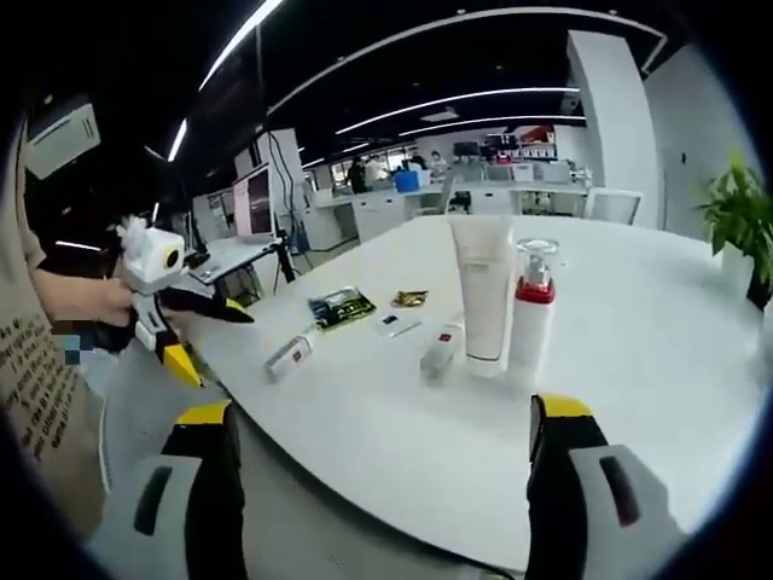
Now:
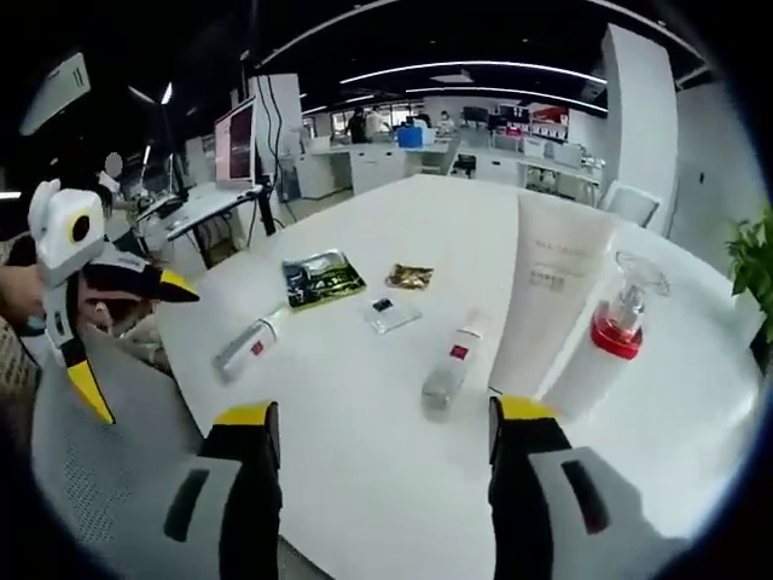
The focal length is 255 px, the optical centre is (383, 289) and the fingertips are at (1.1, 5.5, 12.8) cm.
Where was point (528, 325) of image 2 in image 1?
[473, 302]
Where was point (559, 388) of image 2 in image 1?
[513, 342]
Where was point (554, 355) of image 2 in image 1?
[501, 318]
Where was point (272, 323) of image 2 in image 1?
[307, 337]
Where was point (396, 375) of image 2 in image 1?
[403, 365]
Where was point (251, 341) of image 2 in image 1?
[292, 350]
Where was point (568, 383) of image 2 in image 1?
[516, 336]
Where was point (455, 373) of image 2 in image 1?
[443, 352]
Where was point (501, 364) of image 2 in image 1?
[469, 335]
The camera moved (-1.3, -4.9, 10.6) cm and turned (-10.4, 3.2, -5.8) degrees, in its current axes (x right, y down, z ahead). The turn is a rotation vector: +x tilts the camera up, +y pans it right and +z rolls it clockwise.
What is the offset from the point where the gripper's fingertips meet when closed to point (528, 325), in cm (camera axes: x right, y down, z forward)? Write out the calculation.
Match in image 1: (473, 302)
Lens distortion: too large to triangulate
Estimated depth ≈ 14.4 cm
Right of the camera ≈ 9.3 cm
Down from the camera ≈ 2.3 cm
From the fingertips = (right, down, depth) - fingertips = (9.3, 2.3, 14.4) - (1.1, 5.5, 12.8) = (8.2, -3.2, 1.6) cm
Is that point where the fingertips would close? no
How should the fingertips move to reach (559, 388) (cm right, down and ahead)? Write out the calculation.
Match in image 1: (513, 342)
Lens distortion: too large to triangulate
Estimated depth ≈ 14.4 cm
Right of the camera ≈ 13.0 cm
Down from the camera ≈ 7.3 cm
From the fingertips = (right, down, depth) - fingertips = (13.0, 7.3, 14.4) - (1.1, 5.5, 12.8) = (11.9, 1.8, 1.6) cm
Is that point where the fingertips would close? no
